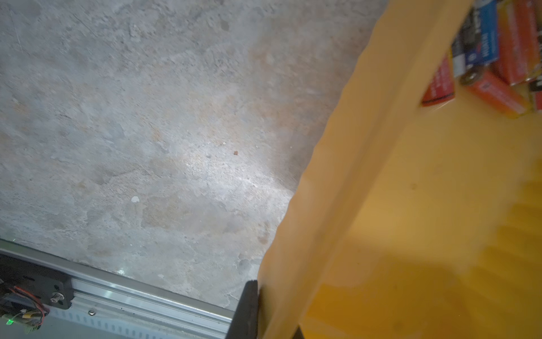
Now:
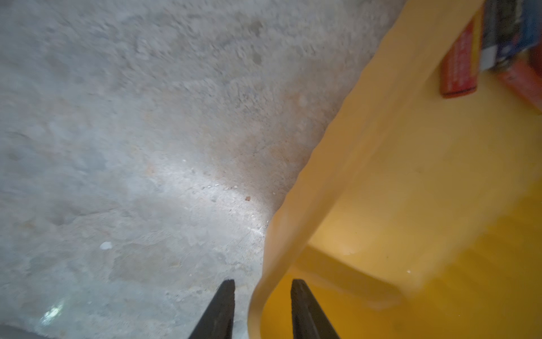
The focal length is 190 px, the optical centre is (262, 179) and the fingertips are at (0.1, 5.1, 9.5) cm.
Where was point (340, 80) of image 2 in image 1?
[301, 34]
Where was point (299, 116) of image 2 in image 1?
[268, 73]
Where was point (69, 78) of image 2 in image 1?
[88, 66]
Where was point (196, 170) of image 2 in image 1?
[190, 132]
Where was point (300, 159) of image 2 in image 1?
[275, 113]
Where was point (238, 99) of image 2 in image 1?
[215, 65]
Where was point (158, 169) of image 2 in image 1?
[162, 133]
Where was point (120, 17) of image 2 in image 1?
[115, 9]
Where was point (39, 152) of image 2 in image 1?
[78, 128]
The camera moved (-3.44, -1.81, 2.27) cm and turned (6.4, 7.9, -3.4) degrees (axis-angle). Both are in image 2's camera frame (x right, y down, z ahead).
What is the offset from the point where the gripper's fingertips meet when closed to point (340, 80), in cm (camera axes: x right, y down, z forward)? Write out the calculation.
In image 1: (301, 34)
Lens distortion: small
With the camera's turn undone = (301, 34) rotated by (-6.4, -7.9, 3.4) degrees = (280, 69)
Shift in x = 280 − 340 = -60 px
Pixels from centre = 280 − 262 = 18 px
Depth = (focal length × move right − pixels from centre × move ahead) ÷ shift = (190 × (-3.44) − 18 × 2.27) ÷ (-60) = (-653.6 − 40.86) ÷ (-60) = -694.46 ÷ (-60) = 11.6 cm
Right of the camera ≈ 4.8 cm
Down from the camera ≈ -5.6 cm
From the fingertips = (right, down, depth) − fingertips = (4.8, -5.6, 11.6) − (0.1, 5.1, 9.5) = (4.7, -10.7, 2.1) cm
Would the fingertips close on that exact spot? no
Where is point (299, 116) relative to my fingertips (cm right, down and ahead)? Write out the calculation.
In image 1: (268, 73)
Lens distortion: small
With the camera's turn undone = (268, 73) rotated by (-6.4, -7.9, 3.4) degrees = (247, 99)
Shift in x = 247 − 299 = -52 px
Pixels from centre = 247 − 262 = -15 px
Depth = (focal length × move right − pixels from centre × move ahead) ÷ shift = (190 × (-3.44) − (-15) × 2.27) ÷ (-52) = (-653.6 − (-34.05)) ÷ (-52) = -619.55 ÷ (-52) = 11.9 cm
Right of the camera ≈ 2.3 cm
Down from the camera ≈ -3.7 cm
From the fingertips = (right, down, depth) − fingertips = (2.3, -3.7, 11.9) − (0.1, 5.1, 9.5) = (2.2, -8.8, 2.4) cm
Would the fingertips close on that exact spot? no
